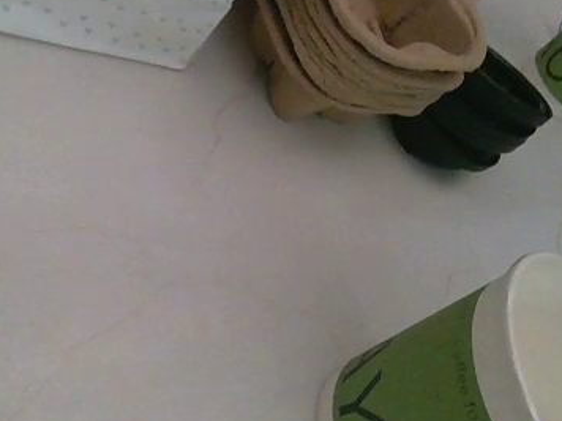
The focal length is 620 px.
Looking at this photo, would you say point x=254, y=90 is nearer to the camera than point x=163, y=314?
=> No.
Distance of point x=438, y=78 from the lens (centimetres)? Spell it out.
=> Thirty-two centimetres.
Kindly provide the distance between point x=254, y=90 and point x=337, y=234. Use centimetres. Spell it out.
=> Nine centimetres.
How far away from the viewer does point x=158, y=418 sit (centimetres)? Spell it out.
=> Twenty-three centimetres.
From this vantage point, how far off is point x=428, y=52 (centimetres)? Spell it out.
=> Thirty-one centimetres.
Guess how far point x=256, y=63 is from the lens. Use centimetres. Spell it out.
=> Thirty-six centimetres.
